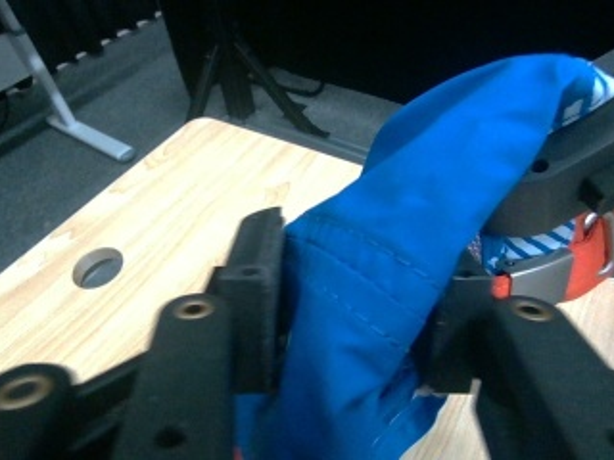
From this vantage point, how far off is pixel (509,288) in m? Answer: 0.101 m
From this vantage point, how far off is pixel (277,190) in m? Answer: 0.454 m
From this vantage point, how far off is pixel (0,257) in m? Answer: 1.205 m
From this vantage point, how far off is the blue garment at (392,278) in m? Answer: 0.076 m
From this vantage point, how far off is pixel (597,133) in m? Answer: 0.076 m
From this vantage point, how far off is pixel (148,75) in m? Answer: 1.868 m
